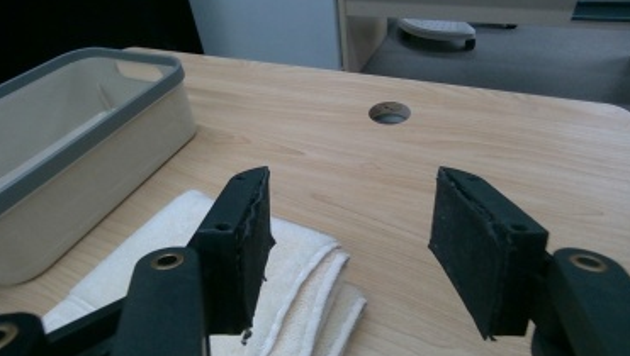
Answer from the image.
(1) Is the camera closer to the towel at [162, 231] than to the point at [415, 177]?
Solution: yes
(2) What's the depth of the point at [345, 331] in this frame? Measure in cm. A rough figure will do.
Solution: about 23 cm
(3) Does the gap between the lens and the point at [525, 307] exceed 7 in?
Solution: no
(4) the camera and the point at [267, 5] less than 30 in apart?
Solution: no
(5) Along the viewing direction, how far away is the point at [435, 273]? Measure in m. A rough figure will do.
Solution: about 0.27 m
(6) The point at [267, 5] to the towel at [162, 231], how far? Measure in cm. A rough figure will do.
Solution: about 142 cm
